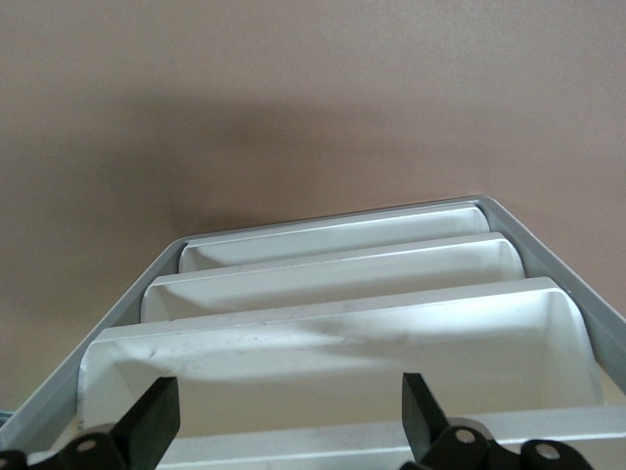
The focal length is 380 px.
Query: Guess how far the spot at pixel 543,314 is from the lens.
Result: Roughly 0.185 m from the viewpoint.
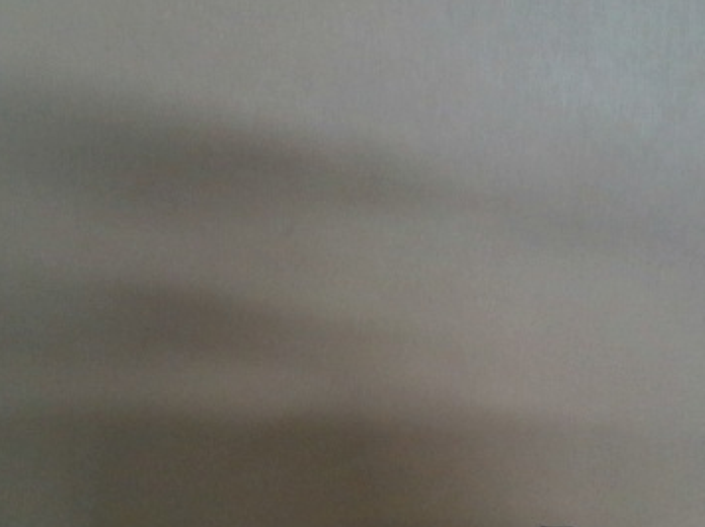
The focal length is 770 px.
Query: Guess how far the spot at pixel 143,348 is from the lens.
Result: Roughly 0.353 m from the viewpoint.
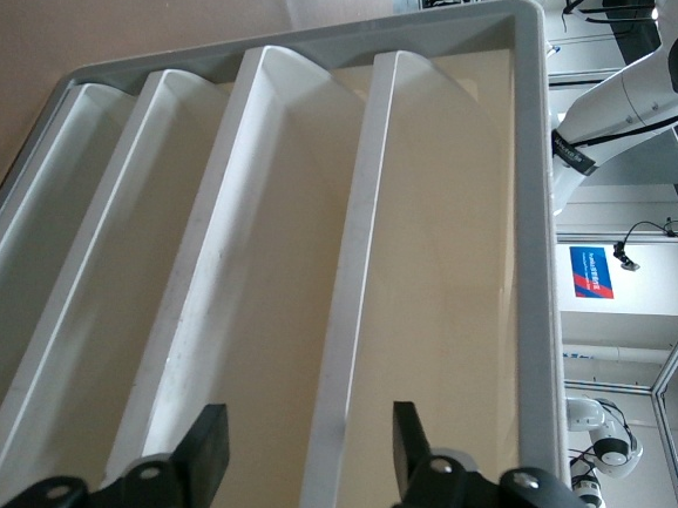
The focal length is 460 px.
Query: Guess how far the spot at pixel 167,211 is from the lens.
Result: Roughly 0.246 m from the viewpoint.
